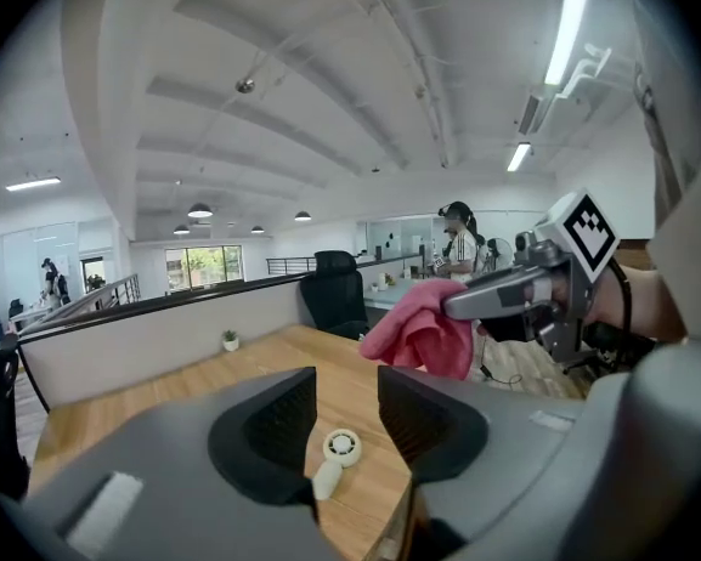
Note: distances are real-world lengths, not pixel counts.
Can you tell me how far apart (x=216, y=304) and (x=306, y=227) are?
6128 mm

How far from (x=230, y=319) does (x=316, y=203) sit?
6216 mm

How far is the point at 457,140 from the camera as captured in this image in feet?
10.32

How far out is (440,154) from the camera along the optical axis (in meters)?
3.61

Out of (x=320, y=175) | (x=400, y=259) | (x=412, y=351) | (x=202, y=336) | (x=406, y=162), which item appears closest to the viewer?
(x=412, y=351)

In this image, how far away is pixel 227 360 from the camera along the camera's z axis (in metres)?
0.62

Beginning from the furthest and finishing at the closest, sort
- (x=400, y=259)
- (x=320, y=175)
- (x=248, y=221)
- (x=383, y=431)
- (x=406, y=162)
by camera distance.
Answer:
(x=248, y=221)
(x=320, y=175)
(x=406, y=162)
(x=400, y=259)
(x=383, y=431)

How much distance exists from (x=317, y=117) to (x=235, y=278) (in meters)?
5.60

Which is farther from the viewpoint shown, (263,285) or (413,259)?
(413,259)

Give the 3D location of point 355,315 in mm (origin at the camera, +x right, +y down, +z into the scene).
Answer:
(34, 246, 1281)

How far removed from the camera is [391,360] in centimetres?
17.9

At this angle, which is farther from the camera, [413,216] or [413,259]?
[413,216]

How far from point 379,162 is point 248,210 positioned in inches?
194.92

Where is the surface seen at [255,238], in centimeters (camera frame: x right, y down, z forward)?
(-356.2, -158.7, 635.3)

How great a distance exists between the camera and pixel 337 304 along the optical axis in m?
1.20

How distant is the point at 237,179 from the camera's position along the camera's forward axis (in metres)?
4.29

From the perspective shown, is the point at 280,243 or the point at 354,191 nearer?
the point at 354,191

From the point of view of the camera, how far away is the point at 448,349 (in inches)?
6.78

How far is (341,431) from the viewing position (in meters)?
0.30

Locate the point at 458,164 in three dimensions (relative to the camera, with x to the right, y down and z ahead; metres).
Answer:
(2.981, -3.204, 4.137)

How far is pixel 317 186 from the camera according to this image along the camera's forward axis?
5596 millimetres

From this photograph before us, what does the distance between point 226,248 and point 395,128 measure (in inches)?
244.73

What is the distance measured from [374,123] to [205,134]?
3304mm
